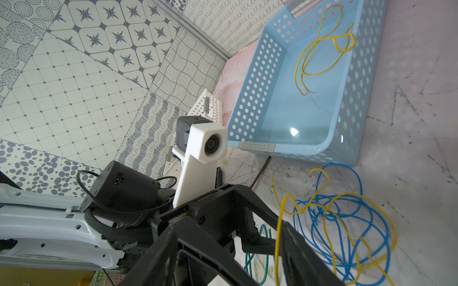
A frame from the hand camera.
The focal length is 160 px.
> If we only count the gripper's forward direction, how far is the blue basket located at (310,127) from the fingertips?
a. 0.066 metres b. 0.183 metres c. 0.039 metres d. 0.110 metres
b
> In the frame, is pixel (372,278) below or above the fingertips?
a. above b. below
b
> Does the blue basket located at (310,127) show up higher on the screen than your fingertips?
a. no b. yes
b
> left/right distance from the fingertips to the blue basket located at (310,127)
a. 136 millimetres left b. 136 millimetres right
b
